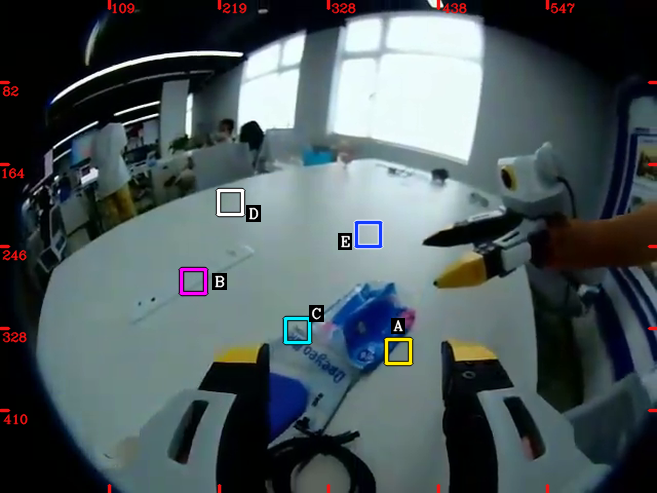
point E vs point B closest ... point B
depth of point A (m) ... 0.268
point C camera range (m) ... 0.262
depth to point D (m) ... 0.657
